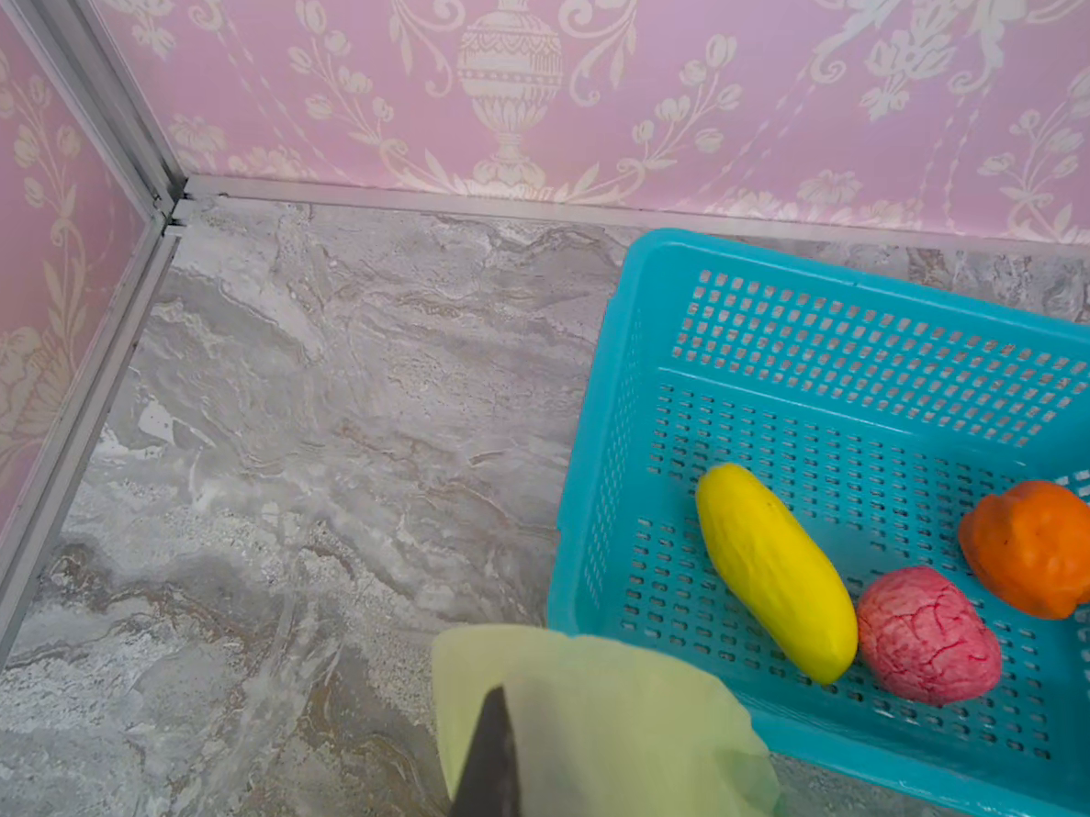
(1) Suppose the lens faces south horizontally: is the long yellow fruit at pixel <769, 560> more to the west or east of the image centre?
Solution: west
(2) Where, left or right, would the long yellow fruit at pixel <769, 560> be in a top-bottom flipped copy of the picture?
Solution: right
